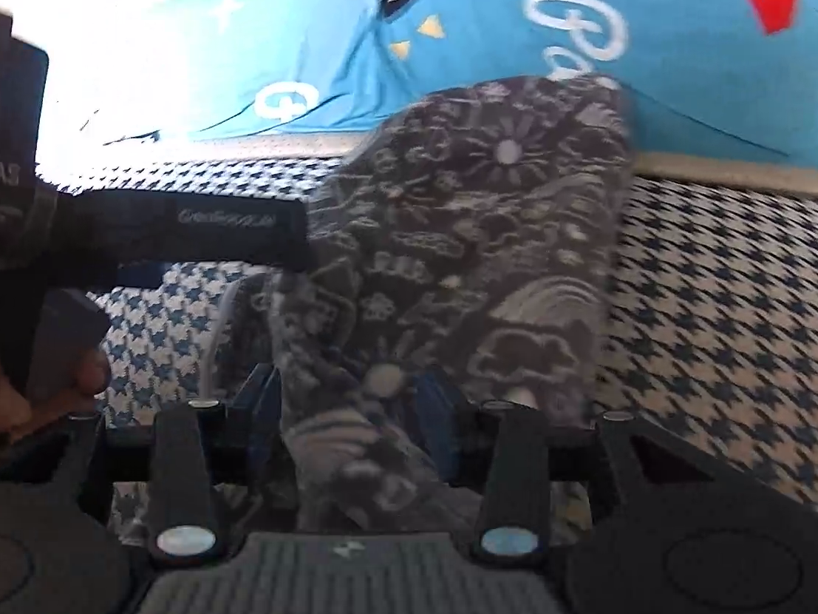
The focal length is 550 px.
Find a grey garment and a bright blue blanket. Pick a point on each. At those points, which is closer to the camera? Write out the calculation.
Grey garment: pixel (462, 238), depth ≈ 28.8 cm
Bright blue blanket: pixel (701, 71), depth ≈ 35.4 cm
Comparison: 28.8 < 35.4
Closer: grey garment
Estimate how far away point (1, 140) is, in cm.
14.2
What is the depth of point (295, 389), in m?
0.229
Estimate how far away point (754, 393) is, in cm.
21.6
